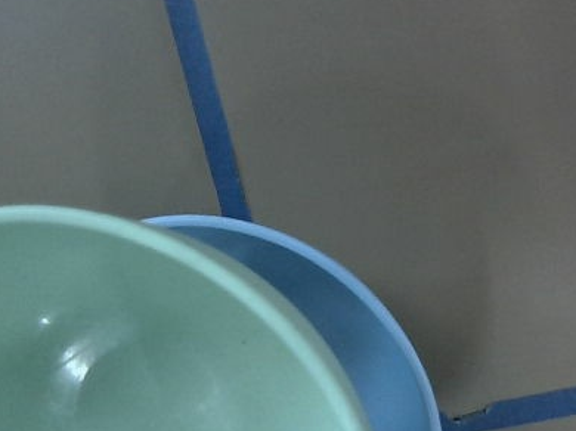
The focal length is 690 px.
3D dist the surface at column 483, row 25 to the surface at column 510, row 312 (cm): 9.5
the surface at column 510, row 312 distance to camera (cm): 22.8
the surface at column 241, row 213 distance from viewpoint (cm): 24.2
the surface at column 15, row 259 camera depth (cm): 16.2
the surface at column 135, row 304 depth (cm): 17.9
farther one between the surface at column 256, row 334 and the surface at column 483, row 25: surface at column 483, row 25
